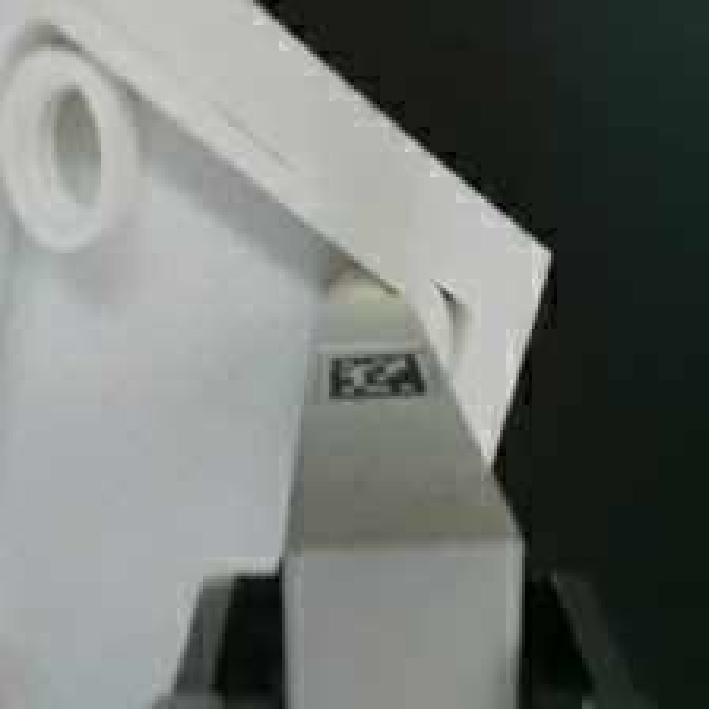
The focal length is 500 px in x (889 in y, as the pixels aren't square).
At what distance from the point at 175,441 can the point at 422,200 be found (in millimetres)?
109

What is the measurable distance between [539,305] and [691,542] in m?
0.095

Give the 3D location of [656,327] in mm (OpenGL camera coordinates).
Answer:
(120, 5, -203)

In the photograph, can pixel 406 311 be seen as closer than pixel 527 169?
Yes

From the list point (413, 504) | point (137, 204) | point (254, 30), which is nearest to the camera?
point (413, 504)

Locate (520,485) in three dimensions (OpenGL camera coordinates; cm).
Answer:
(6.7, -3.2, -20.8)

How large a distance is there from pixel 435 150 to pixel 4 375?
0.167 meters

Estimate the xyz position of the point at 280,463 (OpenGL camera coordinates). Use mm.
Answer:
(-32, -26, -199)

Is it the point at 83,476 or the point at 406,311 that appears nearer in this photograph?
the point at 406,311

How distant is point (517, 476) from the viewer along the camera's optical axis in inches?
8.16

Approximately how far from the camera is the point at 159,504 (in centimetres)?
19.8

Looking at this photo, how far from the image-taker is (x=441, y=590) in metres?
0.064

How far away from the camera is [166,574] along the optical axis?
20.2 centimetres

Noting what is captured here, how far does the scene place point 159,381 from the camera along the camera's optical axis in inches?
7.54

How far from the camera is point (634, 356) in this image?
0.669ft

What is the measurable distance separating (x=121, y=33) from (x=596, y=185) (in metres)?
0.170

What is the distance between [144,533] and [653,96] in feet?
0.718

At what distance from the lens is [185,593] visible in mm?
203

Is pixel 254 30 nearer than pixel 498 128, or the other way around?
pixel 254 30

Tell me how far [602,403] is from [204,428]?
161mm

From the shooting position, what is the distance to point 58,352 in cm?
18.7

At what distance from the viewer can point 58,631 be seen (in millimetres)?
202

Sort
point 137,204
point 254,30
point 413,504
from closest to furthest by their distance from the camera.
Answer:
point 413,504, point 254,30, point 137,204
